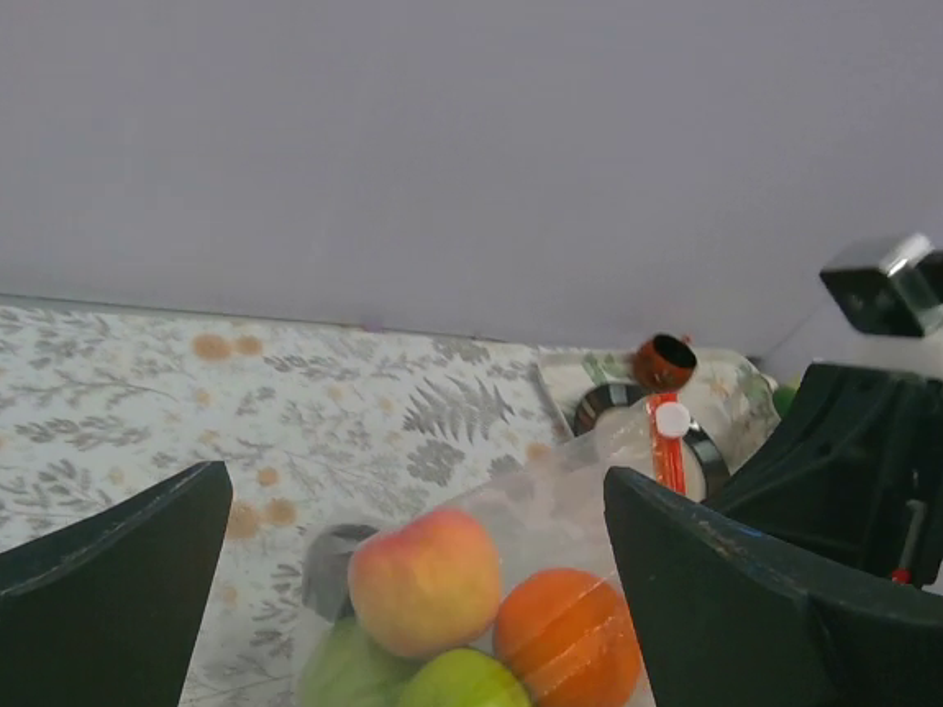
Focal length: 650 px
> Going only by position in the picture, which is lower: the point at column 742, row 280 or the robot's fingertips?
the robot's fingertips
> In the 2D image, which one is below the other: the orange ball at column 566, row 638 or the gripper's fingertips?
the orange ball at column 566, row 638
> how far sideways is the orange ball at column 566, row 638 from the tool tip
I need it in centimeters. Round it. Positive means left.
-7
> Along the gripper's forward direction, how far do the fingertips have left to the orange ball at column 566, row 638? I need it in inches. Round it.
1
